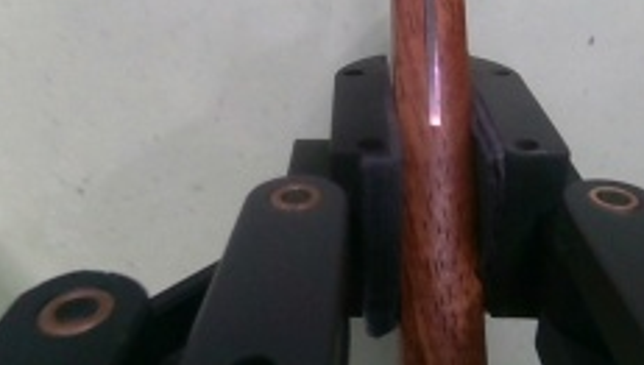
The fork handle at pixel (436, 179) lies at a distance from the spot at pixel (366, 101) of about 1.7 cm.
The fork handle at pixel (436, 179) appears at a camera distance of 8.0 cm.
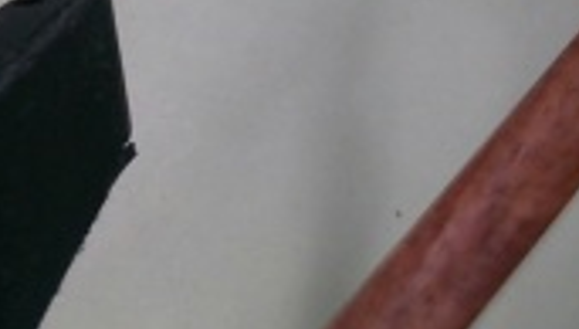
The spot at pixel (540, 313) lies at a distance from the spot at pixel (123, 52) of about 12.3 cm.
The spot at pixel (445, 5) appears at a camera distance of 19.3 cm.
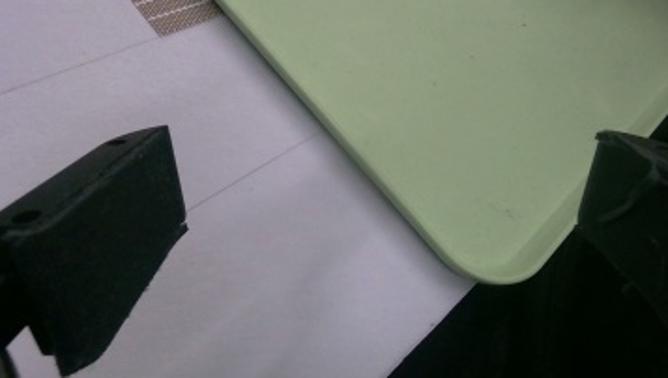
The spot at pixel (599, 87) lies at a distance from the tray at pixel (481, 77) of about 9.3 cm.
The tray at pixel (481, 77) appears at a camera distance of 24.8 cm.
